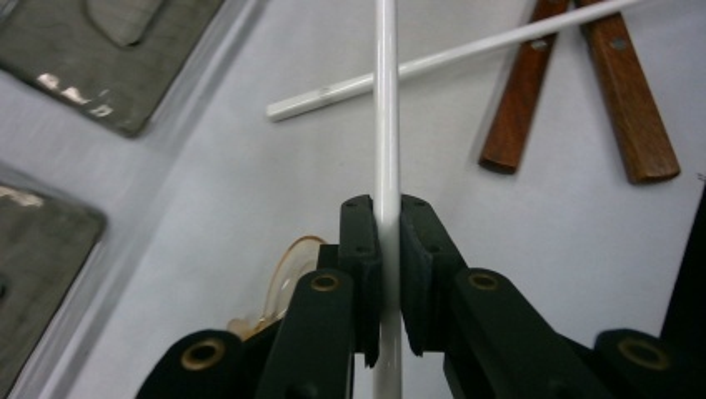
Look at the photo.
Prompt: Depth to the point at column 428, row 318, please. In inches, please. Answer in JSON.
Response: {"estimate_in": 2.9}

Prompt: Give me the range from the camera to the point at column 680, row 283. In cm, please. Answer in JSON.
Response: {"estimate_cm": 13.9}

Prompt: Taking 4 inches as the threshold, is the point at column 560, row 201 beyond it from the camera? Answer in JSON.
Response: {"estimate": true}

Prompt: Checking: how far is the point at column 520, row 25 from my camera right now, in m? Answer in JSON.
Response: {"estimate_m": 0.176}

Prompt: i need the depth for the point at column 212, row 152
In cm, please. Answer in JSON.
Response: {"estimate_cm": 18.3}

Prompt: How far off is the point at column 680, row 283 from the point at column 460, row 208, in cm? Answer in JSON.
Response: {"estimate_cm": 8.7}

